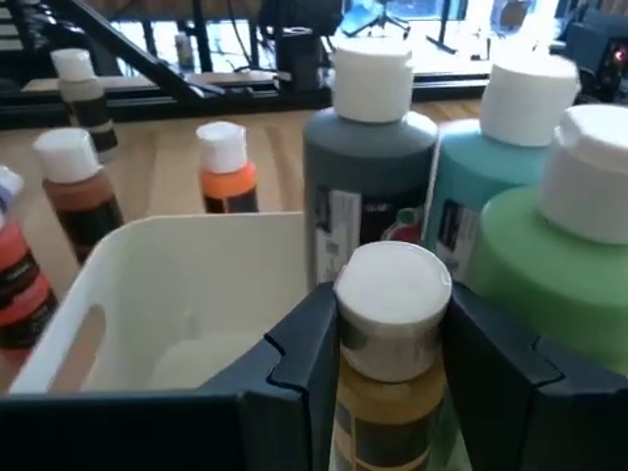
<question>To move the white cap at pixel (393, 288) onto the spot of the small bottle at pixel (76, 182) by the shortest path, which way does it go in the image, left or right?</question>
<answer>Left.</answer>
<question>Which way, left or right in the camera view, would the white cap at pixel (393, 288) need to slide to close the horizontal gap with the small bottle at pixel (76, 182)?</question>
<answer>Left.</answer>
